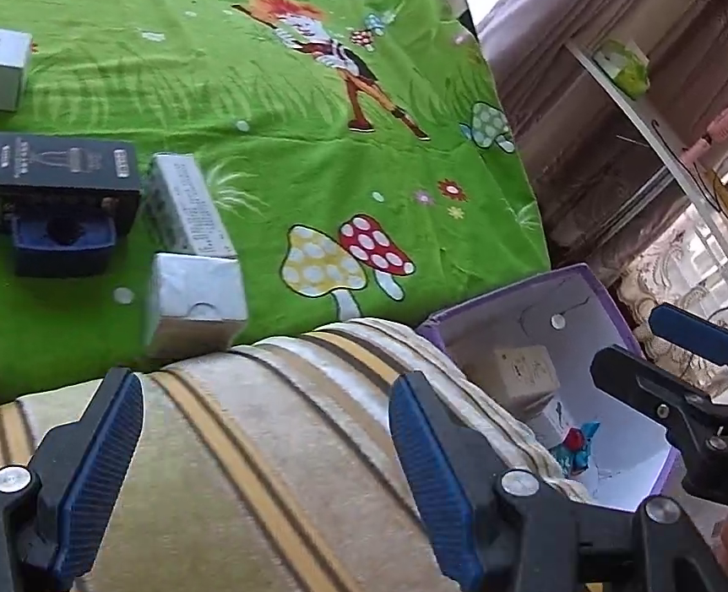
Operator: Which of these is closer to the viewer: the striped cushion @ (272, 587) or the silvery box @ (195, 304)?
Robot: striped cushion
Operator: How big is the depth gap between the green cartoon sheet @ (187, 64) and the blue tray @ (61, 246) (metres)? A rough figure will do. Just the number.
Robot: 0.16
Operator: which of the narrow white box @ (187, 203) and the black box @ (60, 182) does the camera see from farther away
Robot: narrow white box
Operator: What is the depth separation between the spot at (264, 590) and the spot at (218, 285), the farther of the two (metres)? A rough figure will do. Just the number.
Robot: 0.10
Operator: How far from the green cartoon sheet @ (187, 64) is the blue tray @ (61, 246) (metres)? A rough figure will do. Just the number.
Robot: 0.23
